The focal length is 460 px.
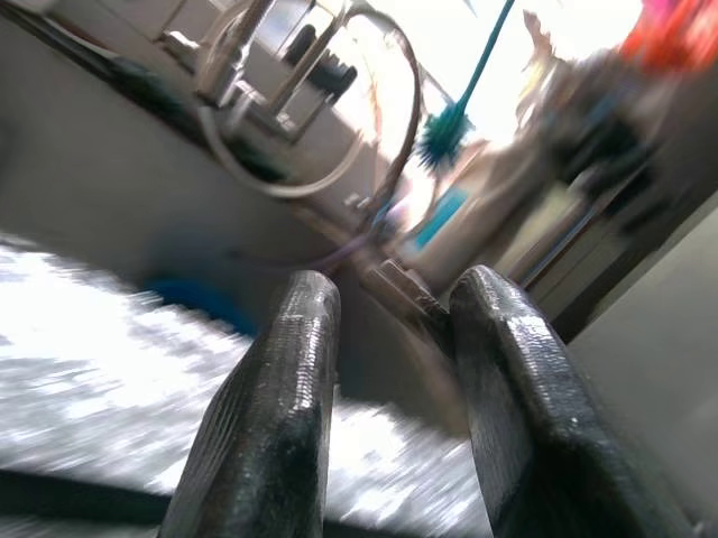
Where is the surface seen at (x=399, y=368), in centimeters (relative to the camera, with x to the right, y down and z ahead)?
(4.0, 10.6, 46.8)

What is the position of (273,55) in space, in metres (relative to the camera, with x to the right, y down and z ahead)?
(-0.110, -0.265, 0.550)

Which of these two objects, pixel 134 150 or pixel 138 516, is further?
pixel 134 150

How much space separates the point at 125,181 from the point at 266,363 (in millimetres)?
529

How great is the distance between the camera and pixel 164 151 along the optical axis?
0.51 metres

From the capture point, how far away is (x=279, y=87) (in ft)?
1.75

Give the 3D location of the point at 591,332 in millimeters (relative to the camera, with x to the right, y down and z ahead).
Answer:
(394, 110, 756)

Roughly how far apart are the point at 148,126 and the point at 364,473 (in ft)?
1.51

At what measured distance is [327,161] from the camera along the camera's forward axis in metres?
0.62

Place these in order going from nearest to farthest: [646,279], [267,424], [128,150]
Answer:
[267,424]
[128,150]
[646,279]

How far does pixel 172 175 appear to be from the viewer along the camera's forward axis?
0.52m

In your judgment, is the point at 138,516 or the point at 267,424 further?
the point at 138,516

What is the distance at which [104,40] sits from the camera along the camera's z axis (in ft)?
1.61

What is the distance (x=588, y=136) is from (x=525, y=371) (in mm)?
588

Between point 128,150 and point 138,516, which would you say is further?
point 128,150

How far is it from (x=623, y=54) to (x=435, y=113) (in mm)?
258

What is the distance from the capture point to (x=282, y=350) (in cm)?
6.7

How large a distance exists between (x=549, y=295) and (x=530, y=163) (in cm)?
17.8

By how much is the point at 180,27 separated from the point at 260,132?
0.14 metres

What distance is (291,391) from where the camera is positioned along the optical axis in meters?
0.06

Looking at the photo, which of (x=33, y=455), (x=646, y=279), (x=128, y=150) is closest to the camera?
(x=33, y=455)

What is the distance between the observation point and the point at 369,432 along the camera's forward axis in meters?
0.21

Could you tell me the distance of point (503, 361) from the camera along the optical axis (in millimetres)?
67
